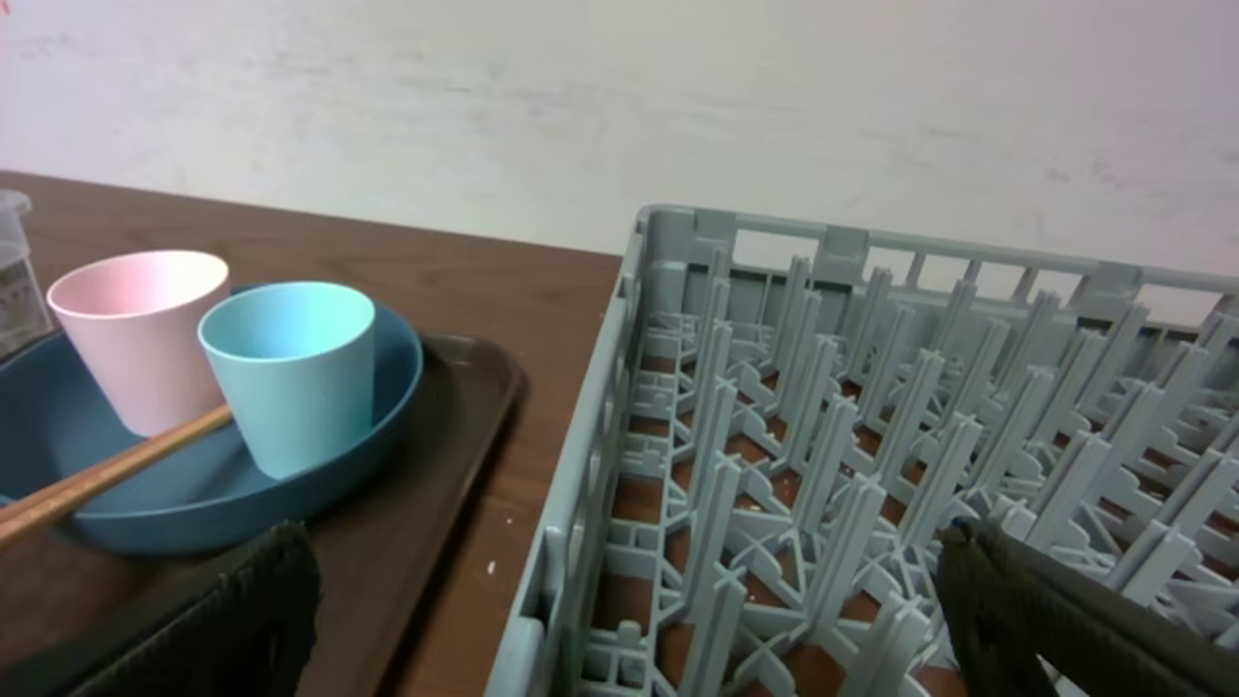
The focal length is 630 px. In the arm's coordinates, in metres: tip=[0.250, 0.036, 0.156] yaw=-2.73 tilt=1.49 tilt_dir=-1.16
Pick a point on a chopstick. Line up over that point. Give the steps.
Chopstick: at (49, 504)
Going straight down, the gripper lands: below the picture
Offset right in the picture ~ -0.202 m
Offset up in the picture ~ 0.104 m
Picture right, in the arm's axes = (cos(yaw), sin(yaw)) = (cos(-2.73), sin(-2.73)) = (-0.916, -0.400)
Picture up, in the arm's axes = (-sin(yaw), cos(yaw)) = (0.400, -0.916)
Move = offset right * picture right + offset up * picture up = -0.202 * (-0.916, -0.400) + 0.104 * (0.400, -0.916) = (0.227, -0.014) m
Goal = tip + move = (0.250, 0.036) + (0.227, -0.014) = (0.477, 0.022) m
Length of the move = sqrt(0.227**2 + (-0.014)**2) = 0.227 m
Lined up before moving (within 0.02 m)? 0.227 >= 0.02, so no
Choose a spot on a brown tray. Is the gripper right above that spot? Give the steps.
Brown tray: at (380, 533)
Going straight down, the gripper lands: below the picture
Offset right in the picture ~ -0.105 m
Offset up in the picture ~ 0.154 m
Picture right, in the arm's axes = (cos(yaw), sin(yaw)) = (cos(-2.73), sin(-2.73)) = (-0.916, -0.400)
Picture up, in the arm's axes = (-sin(yaw), cos(yaw)) = (0.400, -0.916)
Move = offset right * picture right + offset up * picture up = -0.105 * (-0.916, -0.400) + 0.154 * (0.400, -0.916) = (0.158, -0.099) m
Goal = tip + move = (0.250, 0.036) + (0.158, -0.099) = (0.408, -0.063) m
Length of the move = sqrt(0.158**2 + (-0.099)**2) = 0.186 m
Lined up (within 0.02 m)? 0.186 >= 0.02, so no
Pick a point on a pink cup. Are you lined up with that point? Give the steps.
Pink cup: at (151, 384)
Going straight down, the gripper lands: below the picture
Offset right in the picture ~ -0.225 m
Offset up in the picture ~ 0.193 m
Picture right, in the arm's axes = (cos(yaw), sin(yaw)) = (cos(-2.73), sin(-2.73)) = (-0.916, -0.400)
Picture up, in the arm's axes = (-sin(yaw), cos(yaw)) = (0.400, -0.916)
Move = offset right * picture right + offset up * picture up = -0.225 * (-0.916, -0.400) + 0.193 * (0.400, -0.916) = (0.283, -0.087) m
Goal = tip + move = (0.250, 0.036) + (0.283, -0.087) = (0.533, -0.051) m
Length of the move = sqrt(0.283**2 + (-0.087)**2) = 0.296 m
Lined up (within 0.02 m)? 0.296 >= 0.02, so no
